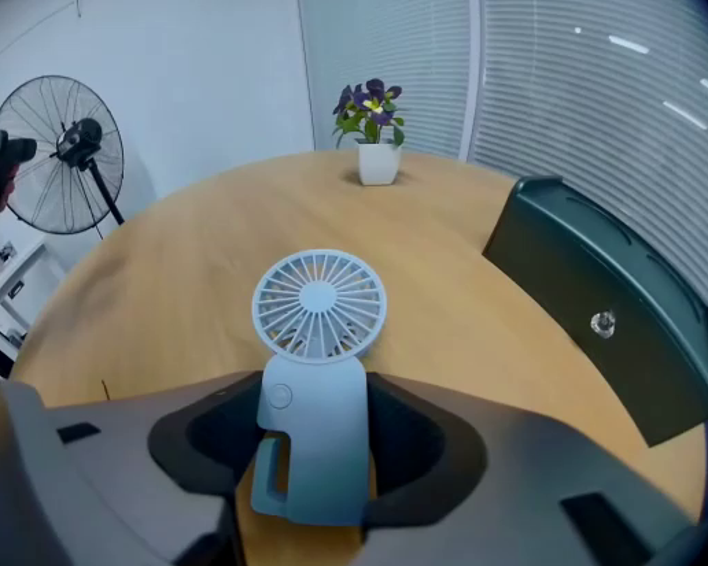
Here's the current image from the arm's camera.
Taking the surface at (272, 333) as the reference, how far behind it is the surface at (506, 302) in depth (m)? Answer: 0.071
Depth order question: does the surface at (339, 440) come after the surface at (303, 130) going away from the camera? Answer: no
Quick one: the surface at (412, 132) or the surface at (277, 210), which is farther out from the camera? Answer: surface at (412, 132)
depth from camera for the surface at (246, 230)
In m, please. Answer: 0.236
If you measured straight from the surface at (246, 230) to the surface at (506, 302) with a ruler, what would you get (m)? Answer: 0.293
